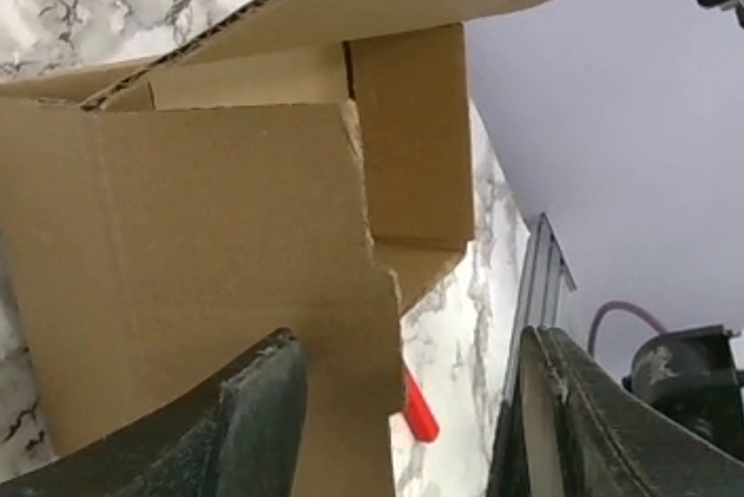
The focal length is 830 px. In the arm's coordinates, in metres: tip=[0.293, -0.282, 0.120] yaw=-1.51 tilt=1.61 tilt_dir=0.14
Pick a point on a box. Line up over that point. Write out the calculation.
Box: pixel (229, 189)
Spot straight below the gripper: (384, 355)
Error right in the image ≈ -0.036 m
Error up in the image ≈ 0.014 m
Image right, in the arm's axes = (cos(yaw), sin(yaw)) = (cos(-1.51), sin(-1.51)) = (0.061, -0.998)
Image up, in the arm's axes = (-sin(yaw), cos(yaw)) = (0.998, 0.061)
Move = error right × image right + error up × image up = -0.036 × (0.061, -0.998) + 0.014 × (0.998, 0.061) = (0.012, 0.037) m
New position = tip + move = (0.293, -0.282) + (0.012, 0.037) = (0.305, -0.245) m
Length of the move = √(0.012² + 0.037²) = 0.039 m
Lined up to begin with (within 0.02 m)? 0.039 ≥ 0.02, so no
